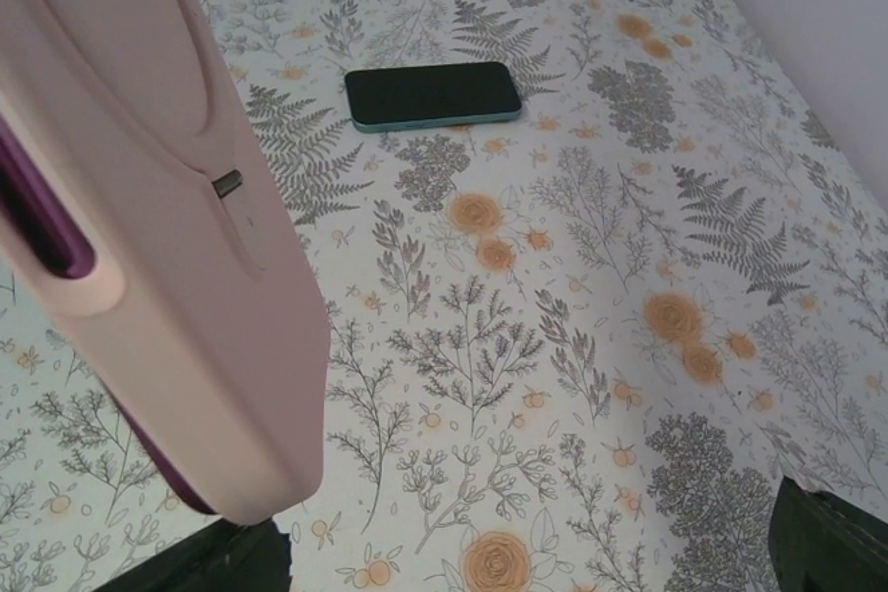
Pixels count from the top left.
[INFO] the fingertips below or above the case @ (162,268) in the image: Below
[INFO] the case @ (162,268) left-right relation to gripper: Left
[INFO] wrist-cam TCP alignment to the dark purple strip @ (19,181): Left by 0.05 metres and up by 0.06 metres
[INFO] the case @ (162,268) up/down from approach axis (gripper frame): Up by 0.05 metres
